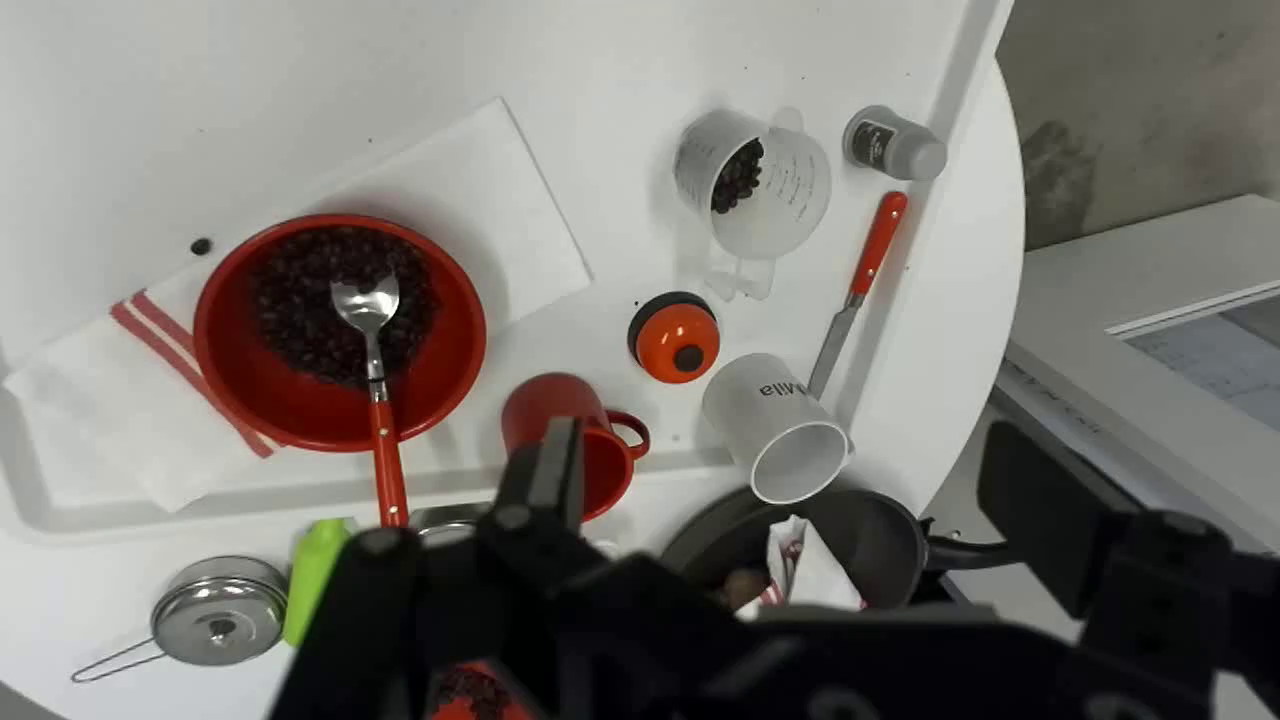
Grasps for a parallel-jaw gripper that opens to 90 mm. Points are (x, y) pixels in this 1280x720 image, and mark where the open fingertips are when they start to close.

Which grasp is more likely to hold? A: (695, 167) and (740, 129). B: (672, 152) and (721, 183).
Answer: B

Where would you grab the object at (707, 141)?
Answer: [[682, 229], [741, 100]]

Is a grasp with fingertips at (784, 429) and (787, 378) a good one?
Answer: Yes

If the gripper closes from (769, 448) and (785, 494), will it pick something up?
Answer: Yes

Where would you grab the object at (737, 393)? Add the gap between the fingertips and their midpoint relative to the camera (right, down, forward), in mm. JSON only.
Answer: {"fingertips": [[737, 474], [828, 407]], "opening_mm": 90, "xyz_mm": [112, 63, 588]}

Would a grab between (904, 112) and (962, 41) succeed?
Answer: No

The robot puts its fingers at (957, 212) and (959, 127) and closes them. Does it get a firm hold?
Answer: No

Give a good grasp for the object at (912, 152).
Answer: [[880, 187], [924, 109]]

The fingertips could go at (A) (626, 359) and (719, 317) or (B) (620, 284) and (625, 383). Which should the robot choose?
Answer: A

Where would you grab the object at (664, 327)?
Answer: [[625, 365], [717, 301]]

